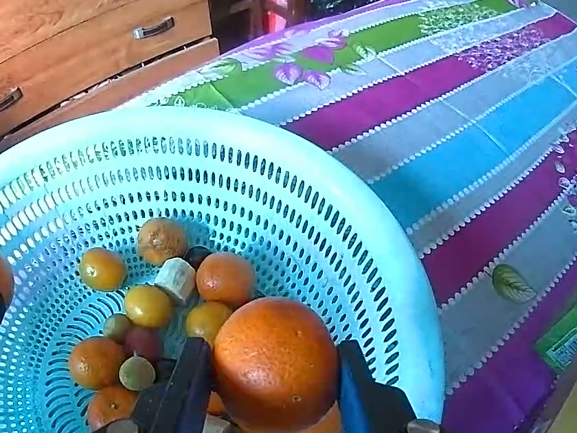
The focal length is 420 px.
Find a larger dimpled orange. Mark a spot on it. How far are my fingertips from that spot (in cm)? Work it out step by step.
Where the fingertips would meet: pixel (277, 359), depth ~ 12.9 cm
Larger dimpled orange: pixel (275, 362), depth ~ 10.5 cm
Forward = object depth - fingertip depth = 10.5 - 12.9 = -2.4 cm
Right of the fingertips ~ -0.1 cm
Down from the fingertips ~ -0.6 cm
Straight-line distance = sqrt(forward**2 + right**2 + down**2) = sqrt((-2.4)**2 + (-0.1)**2 + (-0.6)**2) = 2.5 cm
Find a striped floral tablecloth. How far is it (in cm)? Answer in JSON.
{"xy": [516, 117], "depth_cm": 46.3}
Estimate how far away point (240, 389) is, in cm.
10.5
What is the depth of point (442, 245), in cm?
36.1
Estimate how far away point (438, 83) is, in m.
0.50
